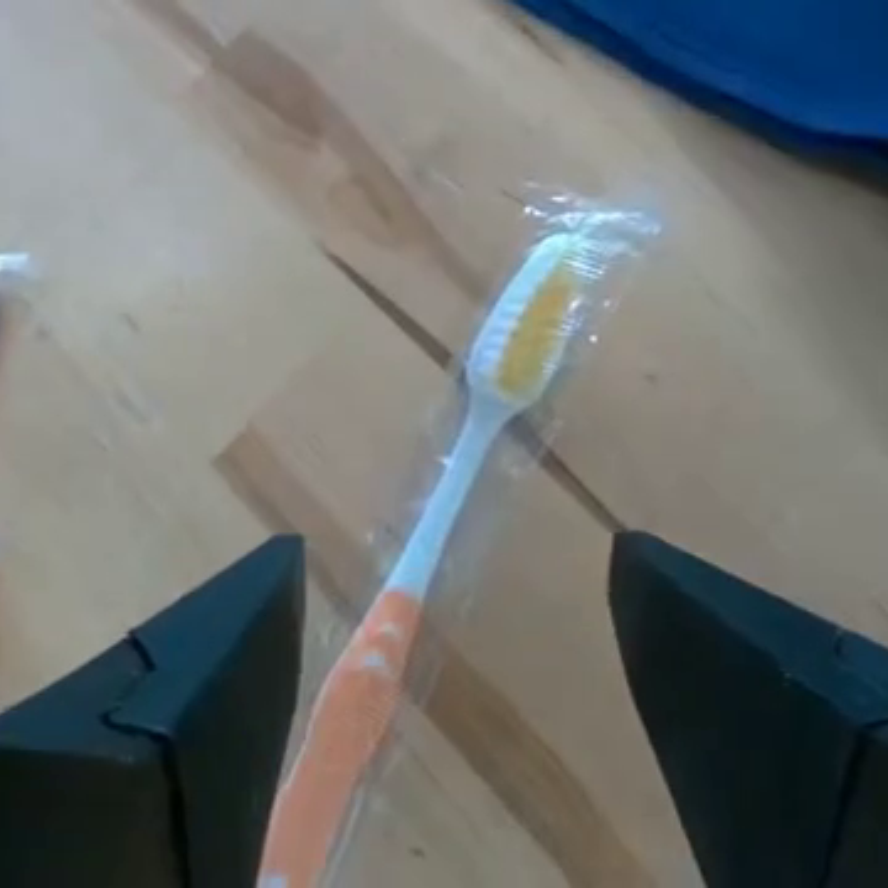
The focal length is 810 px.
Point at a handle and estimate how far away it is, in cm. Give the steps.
Location: (358, 699)
Endpoints: (309, 729), (371, 753)
Size in pixels = sqrt((371 - 309)**2 + (753 - 729)**2) = 66 px
Actual size ~ 1.2 cm
Distance from the camera = focal length * actual size / size in pixels = 810 * 1.2 / 66 = 14.7 cm
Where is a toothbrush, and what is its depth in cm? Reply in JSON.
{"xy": [516, 349], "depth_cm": 14.0}
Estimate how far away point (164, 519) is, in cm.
15.3
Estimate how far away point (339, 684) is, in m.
0.14
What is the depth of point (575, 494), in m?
0.13
